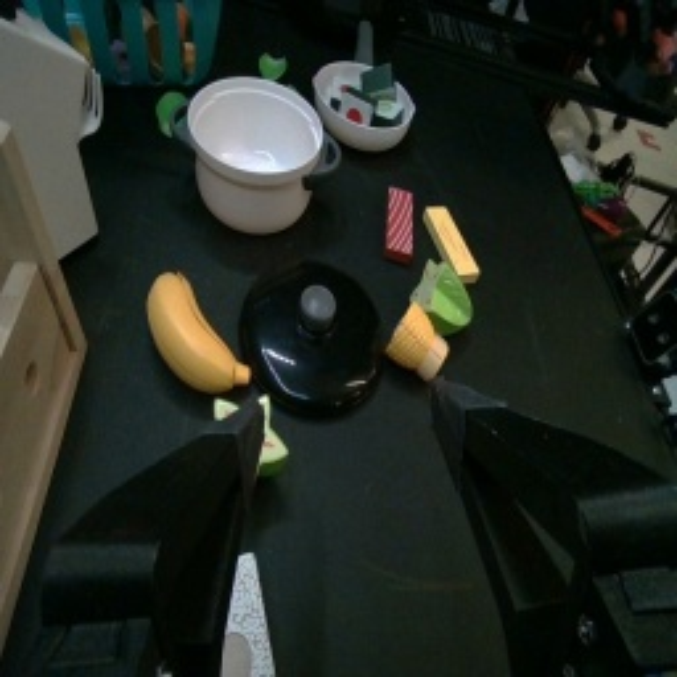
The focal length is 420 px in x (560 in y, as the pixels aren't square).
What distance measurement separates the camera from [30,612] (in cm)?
22.7
